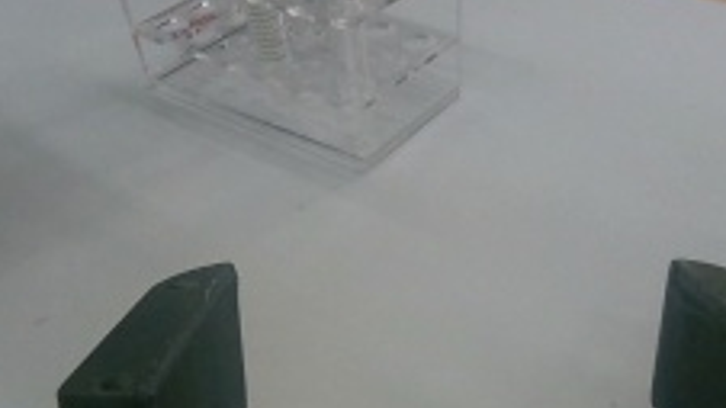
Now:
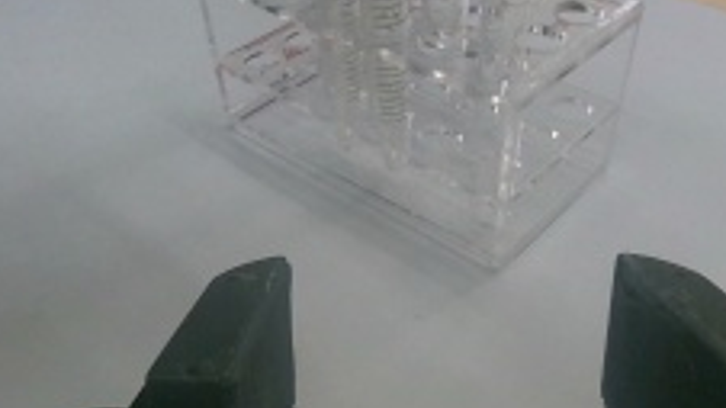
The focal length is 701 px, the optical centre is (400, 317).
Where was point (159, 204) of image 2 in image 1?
[90, 146]
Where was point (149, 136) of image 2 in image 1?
[82, 98]
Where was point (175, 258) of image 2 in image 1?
[104, 183]
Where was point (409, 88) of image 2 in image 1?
[283, 30]
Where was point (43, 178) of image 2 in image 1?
out of view
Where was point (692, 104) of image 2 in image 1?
[537, 42]
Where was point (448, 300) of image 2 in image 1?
[324, 195]
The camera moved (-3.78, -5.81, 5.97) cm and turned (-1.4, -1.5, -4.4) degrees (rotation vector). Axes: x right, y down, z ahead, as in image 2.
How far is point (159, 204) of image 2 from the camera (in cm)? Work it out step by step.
Same point in image 1: (90, 146)
Lens distortion: small
Corrected for the turn = (90, 146) rotated by (1.4, 1.5, 4.4) degrees = (124, 107)
Parallax in y = 107 - 204 = -97 px
Pixels from centre = 107 - 317 = -210 px
Depth = (focal length * move down - pixels from centre * move ahead) / parallax = (701 * (-5.81) - (-210) * 5.97) / (-97) = (-4072.81 - (-1253.7)) / (-97) = -2819.11 / (-97) = 29.1 cm
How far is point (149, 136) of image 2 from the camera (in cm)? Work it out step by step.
Same point in image 1: (82, 98)
Lens distortion: small
Corrected for the turn = (82, 98) rotated by (1.4, 1.5, 4.4) degrees = (120, 59)
Parallax in y = 59 - 136 = -77 px
Pixels from centre = 59 - 317 = -258 px
Depth = (focal length * move down - pixels from centre * move ahead) / parallax = (701 * (-5.81) - (-258) * 5.97) / (-77) = (-4072.81 - (-1540.26)) / (-77) = -2532.55 / (-77) = 32.9 cm
